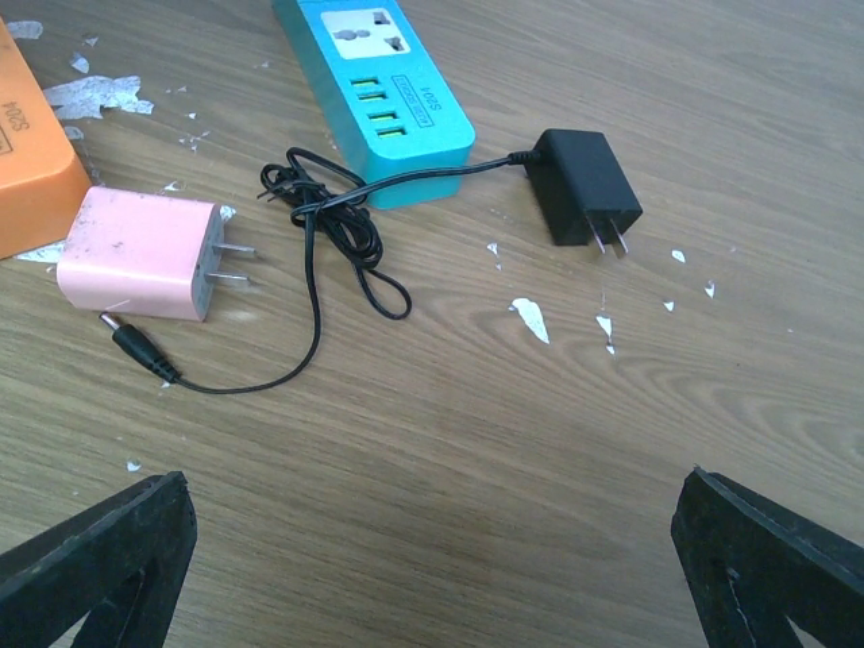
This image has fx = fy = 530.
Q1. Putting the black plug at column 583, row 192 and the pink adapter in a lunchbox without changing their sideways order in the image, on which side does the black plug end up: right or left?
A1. right

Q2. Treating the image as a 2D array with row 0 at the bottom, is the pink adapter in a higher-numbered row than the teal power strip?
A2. no

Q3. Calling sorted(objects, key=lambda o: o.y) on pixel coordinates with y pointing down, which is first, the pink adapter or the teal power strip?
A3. the teal power strip

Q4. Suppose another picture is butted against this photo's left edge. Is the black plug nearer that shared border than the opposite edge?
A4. no

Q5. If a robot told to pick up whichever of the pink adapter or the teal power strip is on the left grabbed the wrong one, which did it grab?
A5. the teal power strip

